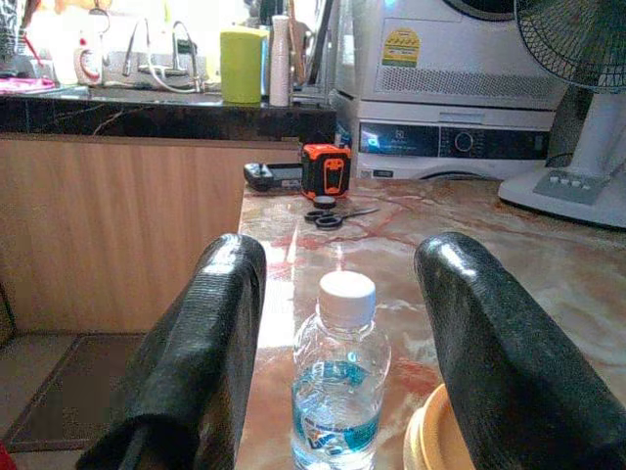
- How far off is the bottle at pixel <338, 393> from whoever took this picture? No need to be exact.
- 0.21 m
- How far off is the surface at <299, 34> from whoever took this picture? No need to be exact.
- 1.03 m
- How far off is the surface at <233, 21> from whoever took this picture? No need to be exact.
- 1.32 m
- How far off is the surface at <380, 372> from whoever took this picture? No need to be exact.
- 0.21 m
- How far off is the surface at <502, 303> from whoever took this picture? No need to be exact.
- 0.07 m
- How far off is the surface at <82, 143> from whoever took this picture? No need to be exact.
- 1.11 m
